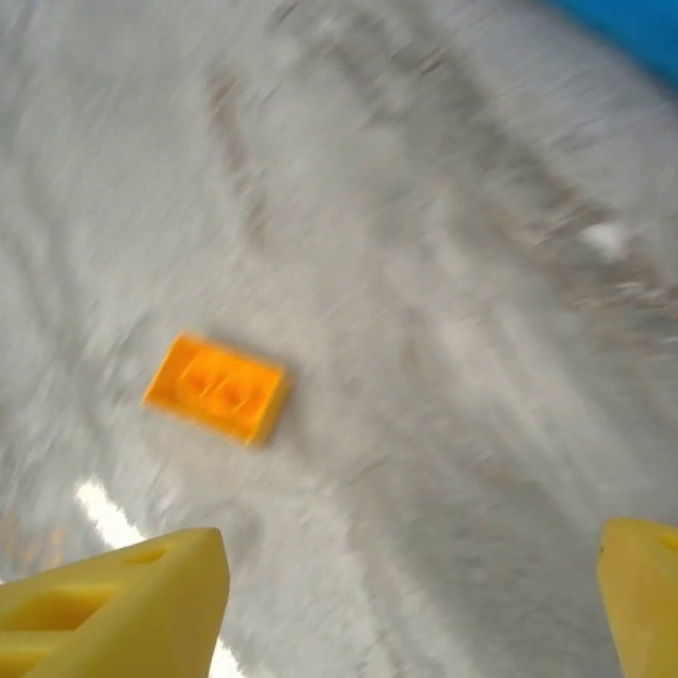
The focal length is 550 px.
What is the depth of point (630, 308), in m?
0.255
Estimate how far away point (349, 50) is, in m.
0.302
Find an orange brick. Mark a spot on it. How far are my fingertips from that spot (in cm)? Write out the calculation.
Where the fingertips would meet: at (412, 548), depth ≈ 9.3 cm
Orange brick: at (223, 389), depth ≈ 21.9 cm
Ahead = object depth - fingertip depth = 21.9 - 9.3 = 12.6 cm
Right of the fingertips ≈ -7.3 cm
Down from the fingertips ≈ -1.6 cm
Total distance = √(ahead² + right² + down²) = √(12.6² + (-7.3)² + (-1.6)²) = 14.6 cm
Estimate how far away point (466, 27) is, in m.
0.308
